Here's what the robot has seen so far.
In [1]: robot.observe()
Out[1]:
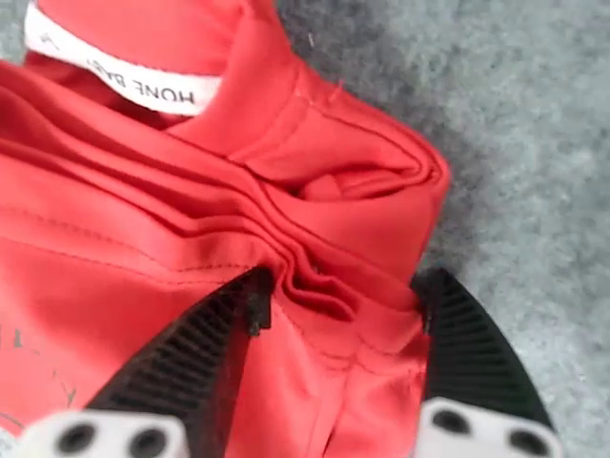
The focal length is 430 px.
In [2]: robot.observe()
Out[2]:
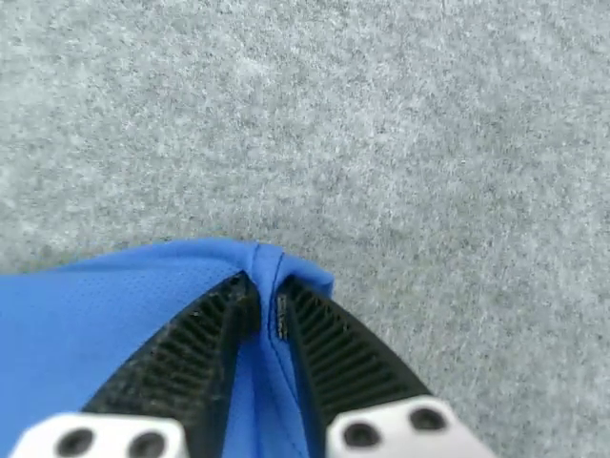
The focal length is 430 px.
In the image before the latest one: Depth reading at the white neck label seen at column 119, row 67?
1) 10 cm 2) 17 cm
1
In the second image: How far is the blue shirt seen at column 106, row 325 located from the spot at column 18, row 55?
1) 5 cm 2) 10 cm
2
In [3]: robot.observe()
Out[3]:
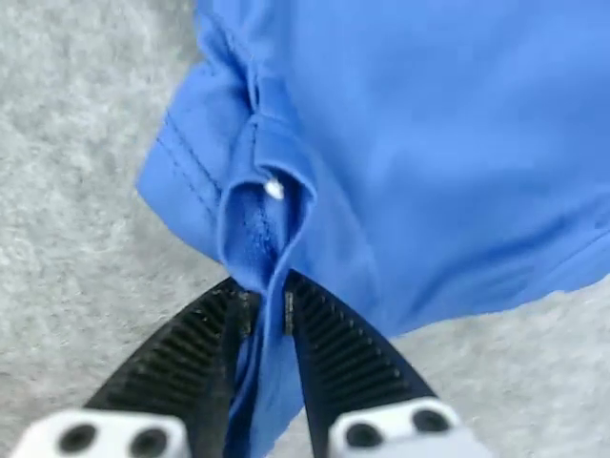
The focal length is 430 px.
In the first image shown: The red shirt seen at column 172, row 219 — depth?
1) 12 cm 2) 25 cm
1
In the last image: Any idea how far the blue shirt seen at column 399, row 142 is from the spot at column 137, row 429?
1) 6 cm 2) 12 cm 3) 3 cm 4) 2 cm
2
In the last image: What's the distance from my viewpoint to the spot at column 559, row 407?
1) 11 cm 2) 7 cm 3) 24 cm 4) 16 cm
3
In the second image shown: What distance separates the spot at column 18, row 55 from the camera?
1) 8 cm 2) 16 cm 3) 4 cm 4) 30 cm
2
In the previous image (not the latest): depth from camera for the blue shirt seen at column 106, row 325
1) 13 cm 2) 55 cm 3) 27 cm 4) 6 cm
1
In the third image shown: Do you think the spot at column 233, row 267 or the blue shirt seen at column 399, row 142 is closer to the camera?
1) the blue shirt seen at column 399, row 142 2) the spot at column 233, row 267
2
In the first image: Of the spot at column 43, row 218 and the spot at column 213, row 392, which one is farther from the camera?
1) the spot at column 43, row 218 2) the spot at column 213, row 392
1
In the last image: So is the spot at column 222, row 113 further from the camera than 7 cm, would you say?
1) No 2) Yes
2
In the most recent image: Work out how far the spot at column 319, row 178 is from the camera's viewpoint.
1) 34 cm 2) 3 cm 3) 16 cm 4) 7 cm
3
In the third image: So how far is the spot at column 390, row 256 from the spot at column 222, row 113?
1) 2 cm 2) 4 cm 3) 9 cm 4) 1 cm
3
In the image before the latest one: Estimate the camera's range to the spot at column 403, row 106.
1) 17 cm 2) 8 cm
1
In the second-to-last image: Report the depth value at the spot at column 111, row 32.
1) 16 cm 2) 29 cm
1
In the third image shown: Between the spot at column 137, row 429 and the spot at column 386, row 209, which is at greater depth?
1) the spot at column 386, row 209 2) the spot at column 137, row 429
1
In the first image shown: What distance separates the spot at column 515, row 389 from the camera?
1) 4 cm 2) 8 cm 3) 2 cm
2
